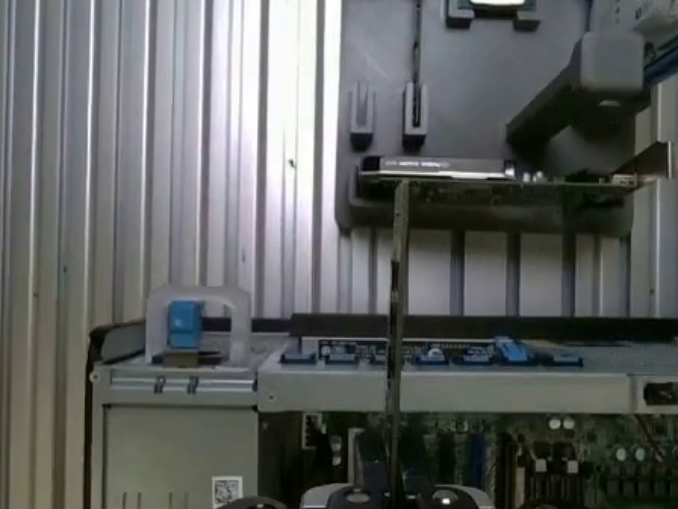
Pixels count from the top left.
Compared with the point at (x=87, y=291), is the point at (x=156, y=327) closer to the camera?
Yes
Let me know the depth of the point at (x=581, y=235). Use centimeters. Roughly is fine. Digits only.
42
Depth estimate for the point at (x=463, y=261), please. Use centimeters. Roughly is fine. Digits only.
42
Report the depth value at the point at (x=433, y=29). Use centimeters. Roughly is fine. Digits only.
42
